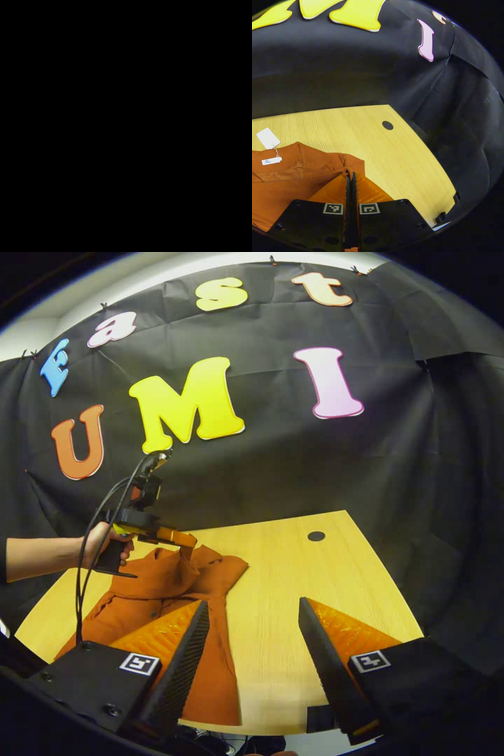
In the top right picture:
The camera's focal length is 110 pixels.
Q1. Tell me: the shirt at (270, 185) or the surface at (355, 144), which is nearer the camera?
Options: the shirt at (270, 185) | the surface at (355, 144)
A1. the shirt at (270, 185)

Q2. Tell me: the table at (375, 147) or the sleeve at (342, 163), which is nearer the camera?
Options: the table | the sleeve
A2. the sleeve

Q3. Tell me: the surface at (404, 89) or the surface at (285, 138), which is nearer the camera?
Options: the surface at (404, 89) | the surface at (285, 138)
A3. the surface at (285, 138)

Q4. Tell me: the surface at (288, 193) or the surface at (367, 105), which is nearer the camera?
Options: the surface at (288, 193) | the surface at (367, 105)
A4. the surface at (288, 193)

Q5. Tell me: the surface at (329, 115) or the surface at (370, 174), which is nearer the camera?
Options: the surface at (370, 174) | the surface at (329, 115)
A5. the surface at (370, 174)

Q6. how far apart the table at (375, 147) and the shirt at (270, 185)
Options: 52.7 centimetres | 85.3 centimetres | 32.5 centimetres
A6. 32.5 centimetres

